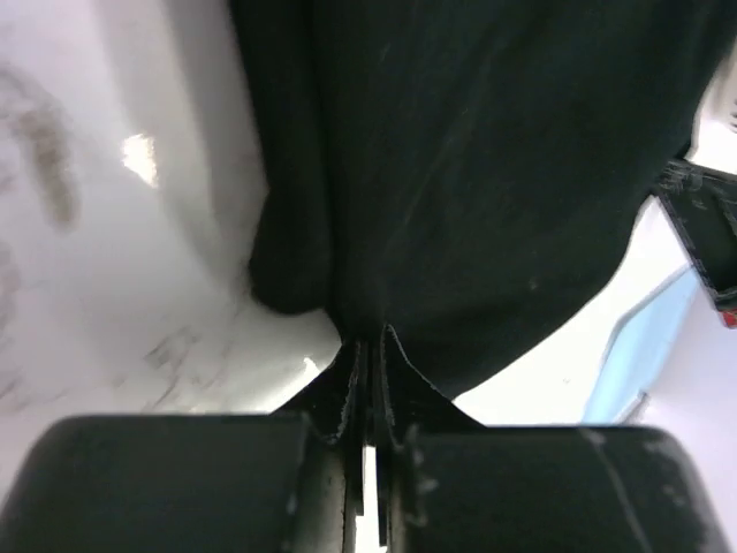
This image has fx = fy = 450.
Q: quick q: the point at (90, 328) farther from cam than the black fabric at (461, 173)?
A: no
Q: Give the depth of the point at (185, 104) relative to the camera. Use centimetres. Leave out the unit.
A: 8.9
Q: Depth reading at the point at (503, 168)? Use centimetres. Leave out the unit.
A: 17.5
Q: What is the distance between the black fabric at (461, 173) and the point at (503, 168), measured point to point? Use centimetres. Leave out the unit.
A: 2.6
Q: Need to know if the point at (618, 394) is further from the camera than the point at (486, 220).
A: yes
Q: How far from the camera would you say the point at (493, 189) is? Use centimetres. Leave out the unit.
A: 17.5
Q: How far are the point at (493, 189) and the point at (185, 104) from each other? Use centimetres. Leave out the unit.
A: 12.0
